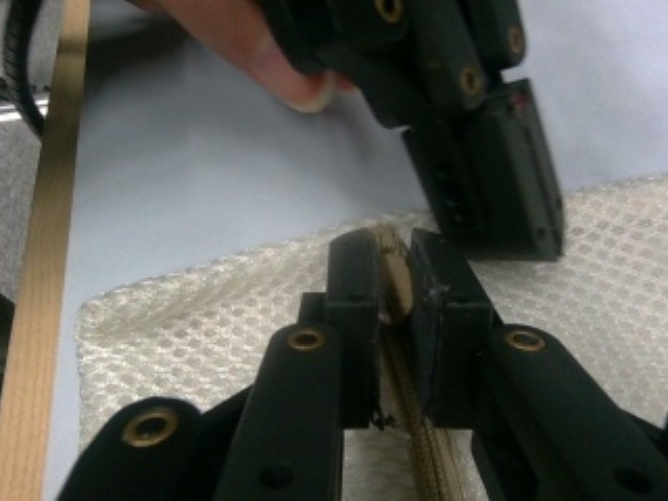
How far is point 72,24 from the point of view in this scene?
0.184 m

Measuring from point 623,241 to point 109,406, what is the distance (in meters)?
0.129

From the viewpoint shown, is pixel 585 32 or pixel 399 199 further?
pixel 585 32

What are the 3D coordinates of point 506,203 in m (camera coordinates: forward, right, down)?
(0.093, 0.036, -0.010)

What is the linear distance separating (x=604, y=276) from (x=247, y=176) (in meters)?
0.103

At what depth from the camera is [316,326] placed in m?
0.073

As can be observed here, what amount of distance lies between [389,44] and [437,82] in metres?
0.011

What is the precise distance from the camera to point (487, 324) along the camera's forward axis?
69 millimetres

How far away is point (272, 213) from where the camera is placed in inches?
5.21

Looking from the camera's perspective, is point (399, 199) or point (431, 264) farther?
point (399, 199)

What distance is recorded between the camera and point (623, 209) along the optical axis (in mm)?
119

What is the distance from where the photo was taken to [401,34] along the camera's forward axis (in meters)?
0.074

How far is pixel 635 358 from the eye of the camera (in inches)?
4.05

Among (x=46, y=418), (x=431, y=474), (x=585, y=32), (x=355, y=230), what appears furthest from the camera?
(x=585, y=32)

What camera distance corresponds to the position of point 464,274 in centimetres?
7.7

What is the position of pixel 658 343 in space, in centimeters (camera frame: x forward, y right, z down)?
(10.6, 7.7, 2.2)

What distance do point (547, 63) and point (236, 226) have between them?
0.118 metres

